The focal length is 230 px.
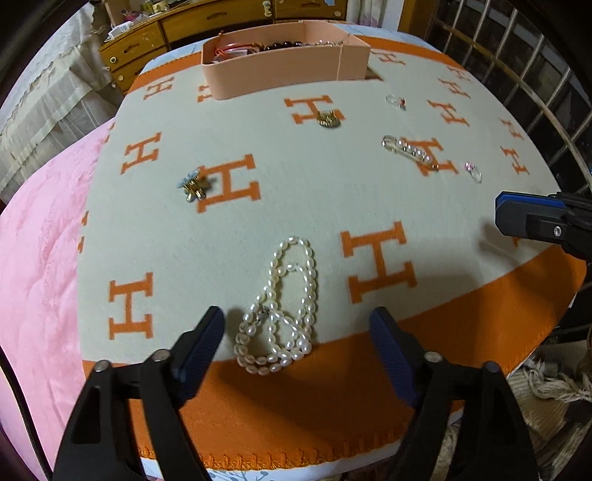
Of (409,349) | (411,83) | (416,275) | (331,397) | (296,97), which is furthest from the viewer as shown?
(411,83)

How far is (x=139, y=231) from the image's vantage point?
5.67 inches

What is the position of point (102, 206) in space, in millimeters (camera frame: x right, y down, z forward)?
(-180, -42, 154)

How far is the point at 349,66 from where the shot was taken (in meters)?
0.18

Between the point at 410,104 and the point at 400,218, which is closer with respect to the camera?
the point at 400,218

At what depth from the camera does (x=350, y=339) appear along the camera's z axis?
0.392ft

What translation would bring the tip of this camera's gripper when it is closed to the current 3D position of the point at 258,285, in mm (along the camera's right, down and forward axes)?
(-21, -15, 0)

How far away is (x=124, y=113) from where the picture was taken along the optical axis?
20.4cm

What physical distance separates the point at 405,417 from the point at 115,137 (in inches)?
15.23

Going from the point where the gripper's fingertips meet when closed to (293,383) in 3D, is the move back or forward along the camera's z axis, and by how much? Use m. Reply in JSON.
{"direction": "back", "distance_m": 0.018}

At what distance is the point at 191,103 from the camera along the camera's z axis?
0.19 m

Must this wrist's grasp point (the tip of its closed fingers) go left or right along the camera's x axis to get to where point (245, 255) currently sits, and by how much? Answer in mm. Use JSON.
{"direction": "left", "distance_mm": 30}

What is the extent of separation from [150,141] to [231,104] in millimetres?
91

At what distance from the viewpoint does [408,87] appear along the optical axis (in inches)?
8.02

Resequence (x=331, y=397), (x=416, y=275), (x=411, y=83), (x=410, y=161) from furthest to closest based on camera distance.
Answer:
(x=411, y=83) > (x=410, y=161) > (x=416, y=275) > (x=331, y=397)

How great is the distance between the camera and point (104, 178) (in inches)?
6.50

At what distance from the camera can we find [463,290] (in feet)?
0.41

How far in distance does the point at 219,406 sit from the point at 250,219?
120 millimetres

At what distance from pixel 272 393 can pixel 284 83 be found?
270 millimetres

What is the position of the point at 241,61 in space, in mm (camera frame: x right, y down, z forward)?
(-50, -178, 154)

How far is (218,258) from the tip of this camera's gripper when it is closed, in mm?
56

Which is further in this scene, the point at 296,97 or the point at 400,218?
the point at 296,97

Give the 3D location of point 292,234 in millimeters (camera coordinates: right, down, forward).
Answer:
(-2, -10, 140)

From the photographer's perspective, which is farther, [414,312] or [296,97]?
[296,97]

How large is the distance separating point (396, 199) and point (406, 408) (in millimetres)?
141

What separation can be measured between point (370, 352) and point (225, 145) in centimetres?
18.3

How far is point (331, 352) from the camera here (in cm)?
11.8
